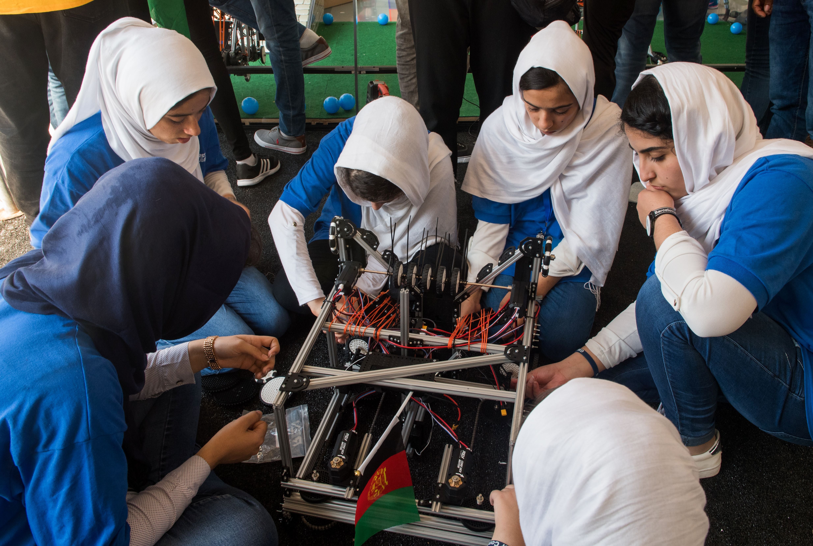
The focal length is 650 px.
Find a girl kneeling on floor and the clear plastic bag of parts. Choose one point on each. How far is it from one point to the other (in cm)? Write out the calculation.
Girl kneeling on floor: at (150, 124), depth ≈ 151.5 cm
Clear plastic bag of parts: at (293, 435), depth ≈ 157.4 cm
Offset across the image ≈ 80.1 cm
Depth offset = 157.4 - 151.5 = 5.9 cm
Total distance = √(offset across the image² + depth offset²) = √(80.1² + 5.9²) = 80.3 cm
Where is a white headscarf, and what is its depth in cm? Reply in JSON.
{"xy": [560, 153], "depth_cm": 164.2}
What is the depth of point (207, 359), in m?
1.376
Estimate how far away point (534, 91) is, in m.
1.540
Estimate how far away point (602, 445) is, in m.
0.830
